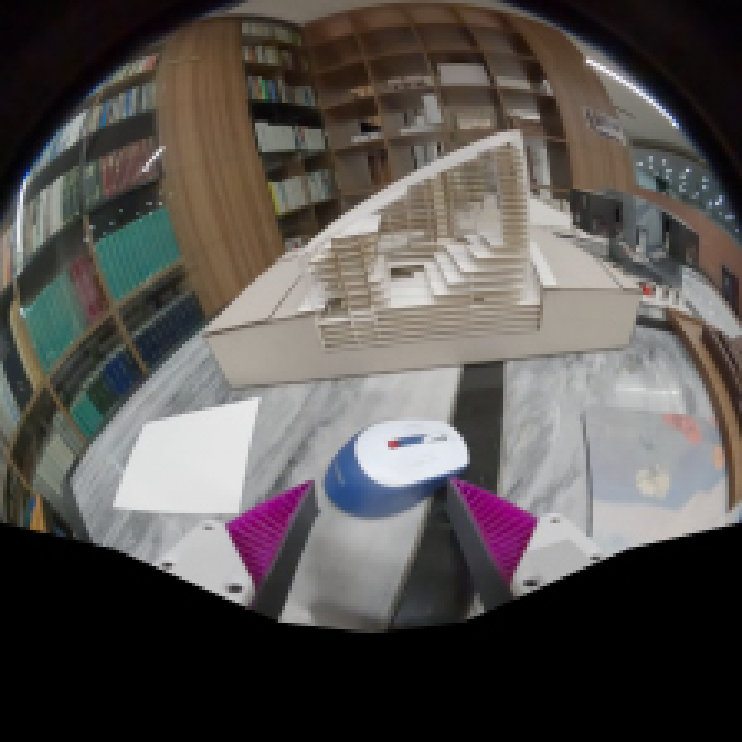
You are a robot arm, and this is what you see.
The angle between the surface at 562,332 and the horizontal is 90 deg.
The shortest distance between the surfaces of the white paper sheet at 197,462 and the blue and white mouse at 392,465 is 3.4 inches.
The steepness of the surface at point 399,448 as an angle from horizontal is 5 deg.
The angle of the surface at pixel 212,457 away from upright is 90 deg.
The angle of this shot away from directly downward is 54 deg.
